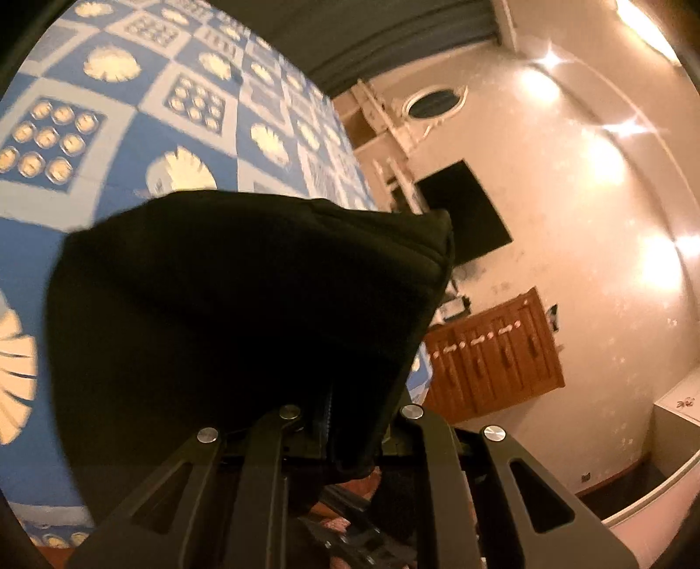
[request] Between point column 517, row 413 and point column 366, row 173, which is at greater depth? Return JSON.
[reply] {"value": "point column 366, row 173"}
[request] Depth estimate for point column 531, row 301, please. In m, please. A rough figure will do. Return JSON.
[reply] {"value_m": 1.4}
[request] What's the camera depth reading for point column 511, row 356? In m, please. A rough figure will do. Return JSON.
[reply] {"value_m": 1.4}
